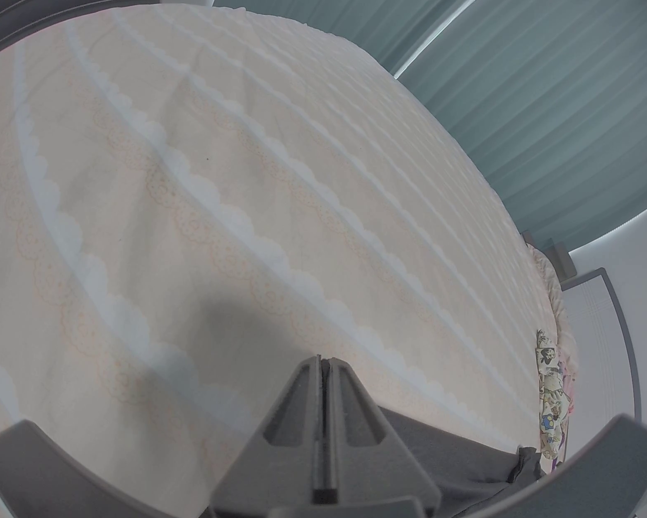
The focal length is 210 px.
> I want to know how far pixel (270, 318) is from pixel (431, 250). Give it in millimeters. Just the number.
203
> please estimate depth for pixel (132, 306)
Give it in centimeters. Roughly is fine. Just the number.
8
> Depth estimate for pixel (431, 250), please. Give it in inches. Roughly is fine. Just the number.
9
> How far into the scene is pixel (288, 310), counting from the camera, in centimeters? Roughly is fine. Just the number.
12
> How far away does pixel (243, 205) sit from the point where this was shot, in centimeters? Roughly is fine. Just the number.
13
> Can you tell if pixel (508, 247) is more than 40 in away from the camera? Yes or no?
no
